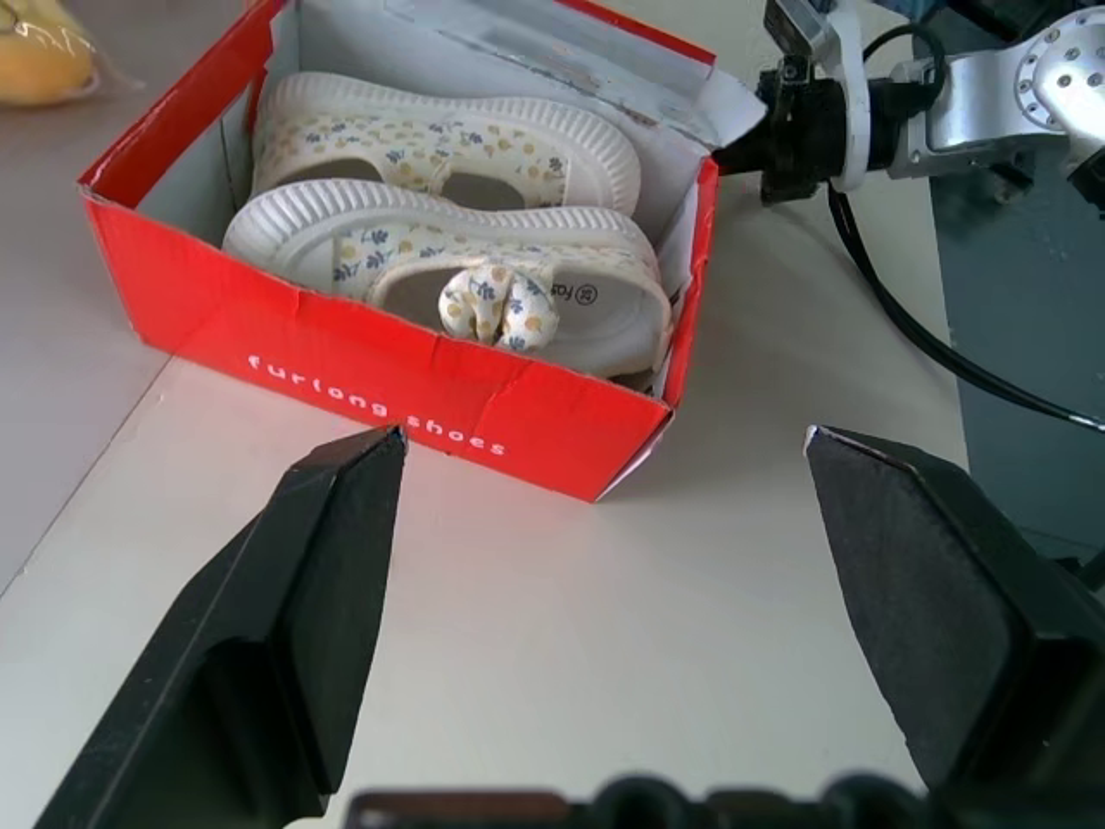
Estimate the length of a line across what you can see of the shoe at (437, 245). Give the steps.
True size ≈ 14.6 cm
Edge pixels: (260, 195), (670, 312)
Size in the image = sqrt((670 - 260)^2 + (312 - 195)^2) = 426 px
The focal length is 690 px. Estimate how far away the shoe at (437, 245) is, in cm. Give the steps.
Depth = focal length * true size / size in the image = 690 * 14.6 / 426 = 23.6 cm
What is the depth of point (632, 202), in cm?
28.9
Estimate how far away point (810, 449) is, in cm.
10.8
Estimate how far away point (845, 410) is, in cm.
34.2
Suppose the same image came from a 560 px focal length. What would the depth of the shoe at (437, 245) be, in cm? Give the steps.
Depth = focal length * true size / size in the image = 560 * 14.6 / 426 = 19.2 cm
